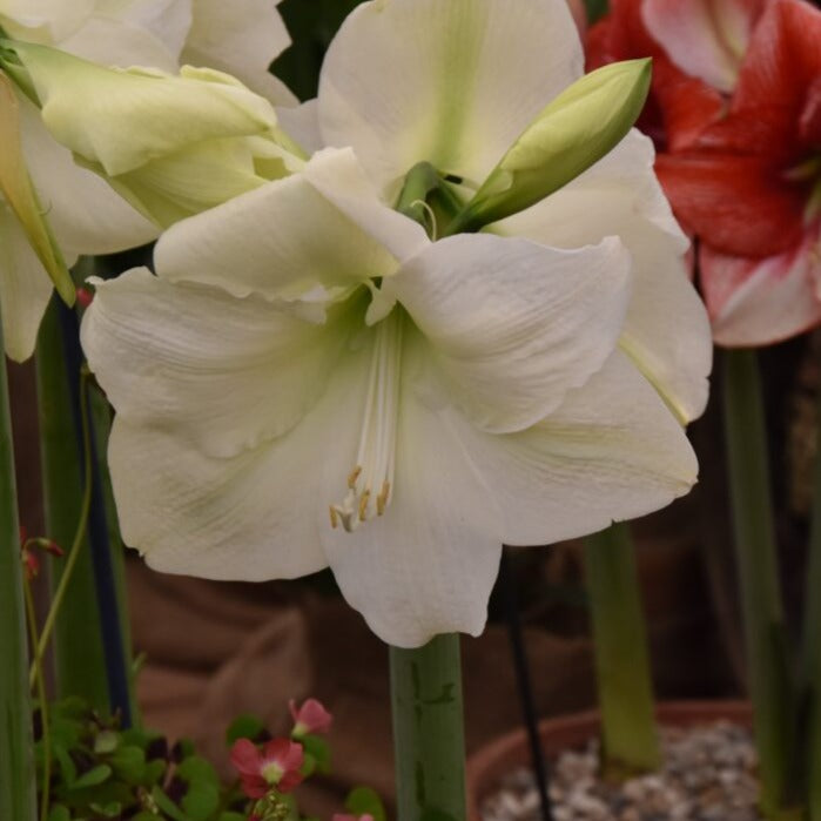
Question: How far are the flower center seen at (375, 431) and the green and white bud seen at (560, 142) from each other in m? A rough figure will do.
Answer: about 0.12 m

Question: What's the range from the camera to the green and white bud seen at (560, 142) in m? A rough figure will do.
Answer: about 0.64 m

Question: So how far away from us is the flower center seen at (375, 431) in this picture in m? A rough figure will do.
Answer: about 0.70 m

